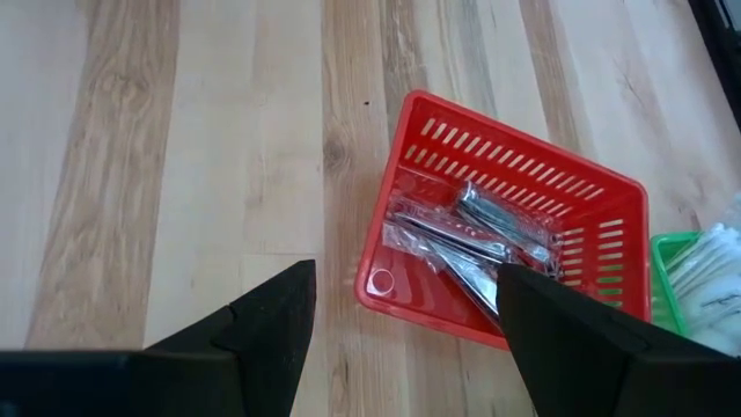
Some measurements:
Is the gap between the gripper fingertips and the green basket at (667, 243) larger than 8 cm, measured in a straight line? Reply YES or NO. YES.
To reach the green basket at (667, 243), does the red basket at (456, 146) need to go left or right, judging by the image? right
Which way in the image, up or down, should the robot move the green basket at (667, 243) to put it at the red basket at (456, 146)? up
